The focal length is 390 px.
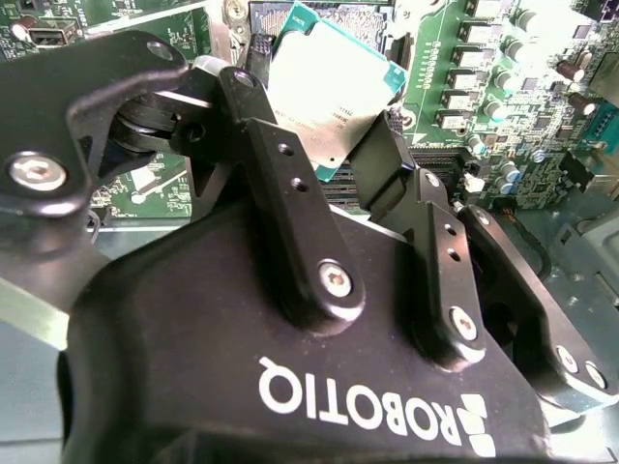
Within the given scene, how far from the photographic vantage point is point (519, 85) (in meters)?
0.187

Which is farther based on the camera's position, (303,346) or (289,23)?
(289,23)

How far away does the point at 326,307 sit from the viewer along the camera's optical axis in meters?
0.065

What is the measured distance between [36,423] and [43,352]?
0.105ft

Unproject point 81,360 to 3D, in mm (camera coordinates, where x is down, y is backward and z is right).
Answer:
(20, -57, -34)

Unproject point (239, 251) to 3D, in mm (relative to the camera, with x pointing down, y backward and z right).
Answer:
(4, -75, -13)

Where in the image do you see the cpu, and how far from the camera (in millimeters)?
(325, 96), 147 millimeters

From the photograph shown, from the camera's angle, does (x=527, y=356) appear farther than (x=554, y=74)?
No

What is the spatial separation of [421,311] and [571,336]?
0.171 ft

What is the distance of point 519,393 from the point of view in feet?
0.268

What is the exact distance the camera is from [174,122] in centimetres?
11.4

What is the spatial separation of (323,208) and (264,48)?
0.350 feet

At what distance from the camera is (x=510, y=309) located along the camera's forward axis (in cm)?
11.2

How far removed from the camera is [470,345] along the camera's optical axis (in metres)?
0.075

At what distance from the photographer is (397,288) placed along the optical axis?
88mm

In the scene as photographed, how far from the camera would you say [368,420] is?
0.201 feet

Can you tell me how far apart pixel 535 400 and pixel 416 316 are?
0.105 feet
